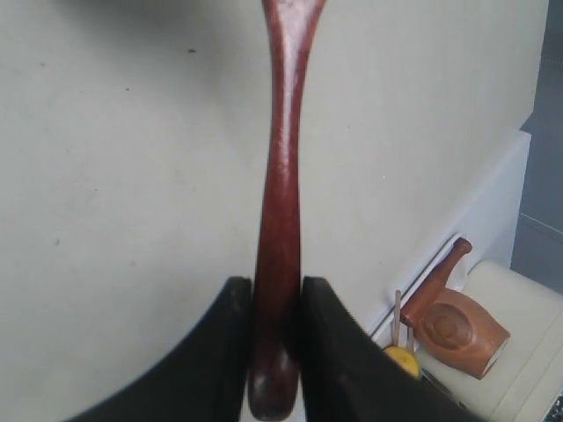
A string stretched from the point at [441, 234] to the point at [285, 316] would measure 54 cm.
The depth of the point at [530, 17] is 49 cm.
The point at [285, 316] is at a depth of 11 cm.
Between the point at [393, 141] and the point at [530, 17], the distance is 25 cm.
